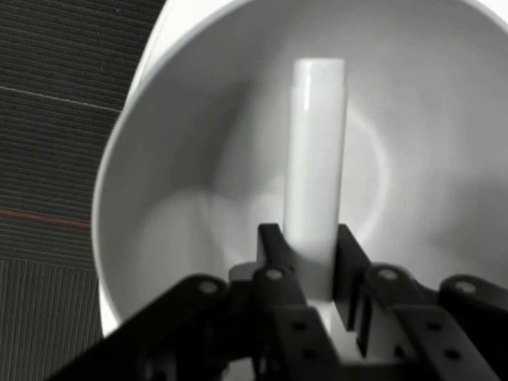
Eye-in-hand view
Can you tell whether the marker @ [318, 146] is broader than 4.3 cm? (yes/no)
no
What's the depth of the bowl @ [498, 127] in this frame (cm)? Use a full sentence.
The distance from the camera to the bowl @ [498, 127] is 18.1 cm.
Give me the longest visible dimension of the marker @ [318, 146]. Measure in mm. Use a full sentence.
The longest visible dimension of the marker @ [318, 146] is 67 mm.
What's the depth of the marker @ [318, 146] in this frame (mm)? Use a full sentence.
The distance between the lens and the marker @ [318, 146] is 144 mm.
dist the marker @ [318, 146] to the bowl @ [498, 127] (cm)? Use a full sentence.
The Euclidean distance from the marker @ [318, 146] to the bowl @ [498, 127] measures 8.7 cm.
